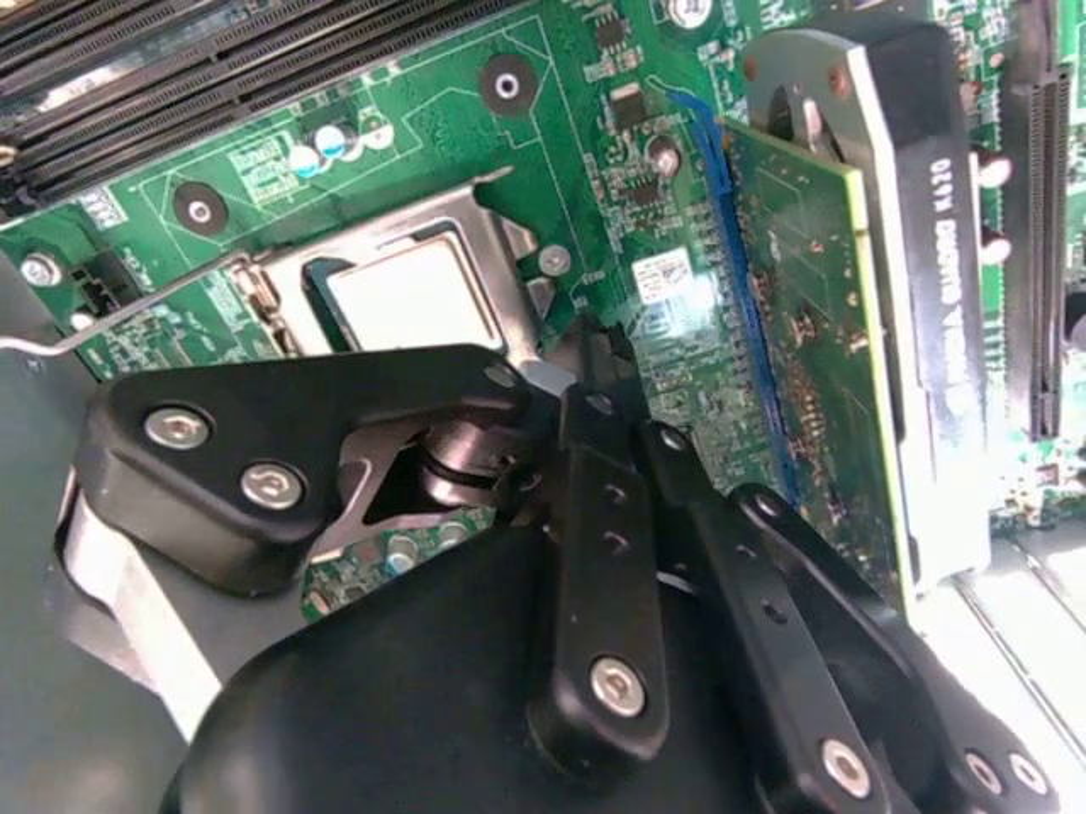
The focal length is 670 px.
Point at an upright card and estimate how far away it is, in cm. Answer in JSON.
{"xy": [813, 340], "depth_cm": 11.3}
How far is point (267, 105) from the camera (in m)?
0.136
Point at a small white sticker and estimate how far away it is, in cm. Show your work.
Location: (671, 278)
Opposite edges: (636, 285), (689, 267)
Size in the image = √((689 - 636)² + (285 - 267)²) = 56 px
Physical size ≈ 1.3 cm
Depth = focal length · physical size / size in the image = 670 · 1.3 / 56 = 15.6 cm
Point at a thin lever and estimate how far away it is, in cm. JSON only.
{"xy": [163, 294], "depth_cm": 15.7}
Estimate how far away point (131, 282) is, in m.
0.160
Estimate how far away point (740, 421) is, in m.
0.179
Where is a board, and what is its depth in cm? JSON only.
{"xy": [560, 155], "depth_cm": 14.6}
